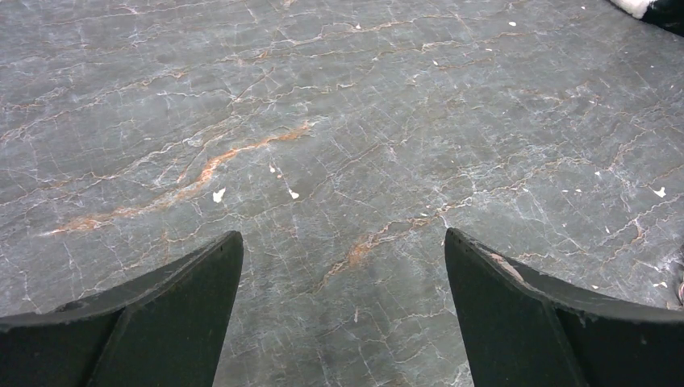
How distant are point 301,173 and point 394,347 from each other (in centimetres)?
12.1

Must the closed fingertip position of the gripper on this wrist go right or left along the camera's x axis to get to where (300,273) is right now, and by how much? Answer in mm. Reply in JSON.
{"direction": "left", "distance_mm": 25}

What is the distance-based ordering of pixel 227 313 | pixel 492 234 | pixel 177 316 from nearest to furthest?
pixel 177 316 < pixel 227 313 < pixel 492 234

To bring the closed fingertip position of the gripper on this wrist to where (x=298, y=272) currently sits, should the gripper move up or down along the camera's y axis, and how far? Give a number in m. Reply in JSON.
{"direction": "down", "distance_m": 0.026}

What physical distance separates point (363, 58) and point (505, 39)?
14.4 centimetres

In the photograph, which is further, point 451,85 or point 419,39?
point 419,39

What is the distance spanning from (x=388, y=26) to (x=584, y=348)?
321 mm

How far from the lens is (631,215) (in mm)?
241

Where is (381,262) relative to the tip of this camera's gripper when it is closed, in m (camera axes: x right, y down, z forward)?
(0.022, 0.022, 0.059)

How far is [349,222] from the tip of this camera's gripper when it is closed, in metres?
0.070

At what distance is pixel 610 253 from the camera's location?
22.5cm

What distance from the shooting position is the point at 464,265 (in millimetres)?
126

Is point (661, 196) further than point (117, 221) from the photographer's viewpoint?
Yes

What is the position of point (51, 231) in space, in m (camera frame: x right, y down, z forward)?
(-0.172, 0.022, 0.200)

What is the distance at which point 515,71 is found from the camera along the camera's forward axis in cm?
30.8

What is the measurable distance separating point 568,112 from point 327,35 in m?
0.216

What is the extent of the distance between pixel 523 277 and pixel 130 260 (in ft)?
0.654

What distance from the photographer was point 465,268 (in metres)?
0.125

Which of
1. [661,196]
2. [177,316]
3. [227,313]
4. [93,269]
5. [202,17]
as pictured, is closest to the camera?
[177,316]

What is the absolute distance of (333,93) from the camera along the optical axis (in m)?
0.275

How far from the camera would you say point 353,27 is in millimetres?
319

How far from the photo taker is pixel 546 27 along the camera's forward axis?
0.346 m

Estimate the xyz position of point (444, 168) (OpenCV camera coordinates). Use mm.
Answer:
(69, -19, 248)

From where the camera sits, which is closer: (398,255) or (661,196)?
(398,255)

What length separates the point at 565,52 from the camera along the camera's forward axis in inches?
12.93

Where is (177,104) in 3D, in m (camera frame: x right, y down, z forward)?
(-0.125, -0.067, 0.255)

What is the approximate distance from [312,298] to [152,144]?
152 millimetres
